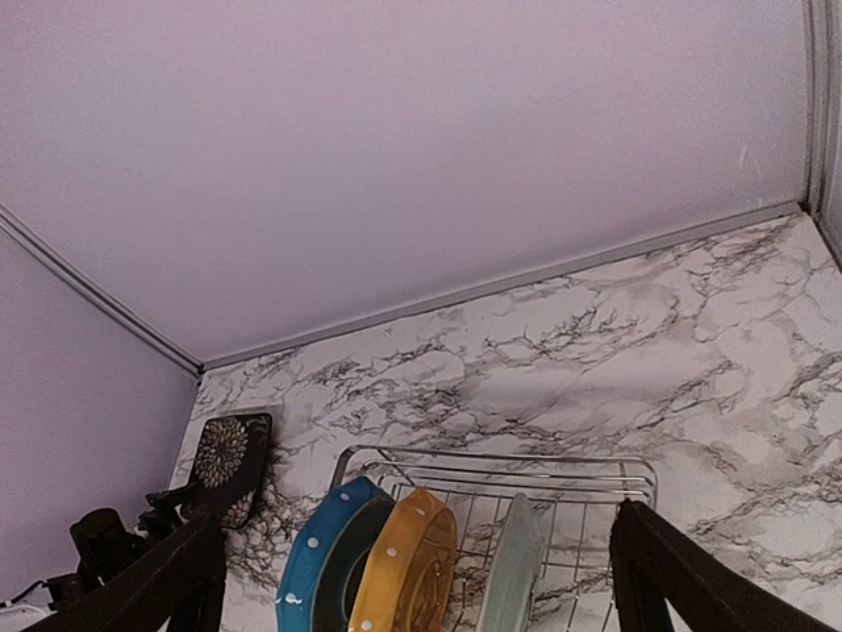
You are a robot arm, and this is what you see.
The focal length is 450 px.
### How much should the hand move in the plane normal to the approach direction to point right at the blue plate at (x=329, y=553)?
left: 6.2 cm, then down: 20.8 cm

### How far sideways must you move the gripper to be aligned with the rack at (x=576, y=493)?
right: 16.5 cm

### Distance the end effector must still advance to draw level with the blue plate at (x=329, y=553)?
13.0 cm

### how far do I still have to push forward to be even with the rack at (x=576, y=493)
22.5 cm

